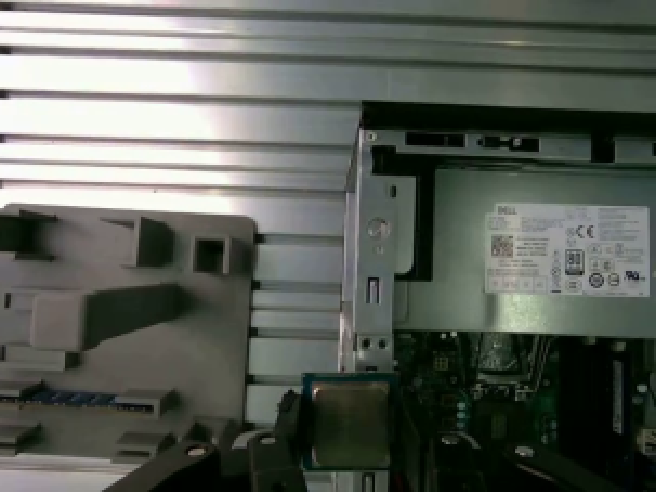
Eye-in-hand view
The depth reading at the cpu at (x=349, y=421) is 149 mm.
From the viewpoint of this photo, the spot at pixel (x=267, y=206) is 348 mm away.
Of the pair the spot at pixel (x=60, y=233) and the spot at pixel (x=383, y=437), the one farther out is the spot at pixel (x=60, y=233).
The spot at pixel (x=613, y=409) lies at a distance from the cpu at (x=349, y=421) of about 270 mm.
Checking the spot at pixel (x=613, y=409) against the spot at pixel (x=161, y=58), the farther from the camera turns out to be the spot at pixel (x=161, y=58).
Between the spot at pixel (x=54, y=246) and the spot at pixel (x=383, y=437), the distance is 324 mm.
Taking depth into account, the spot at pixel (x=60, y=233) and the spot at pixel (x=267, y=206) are 176 mm apart.
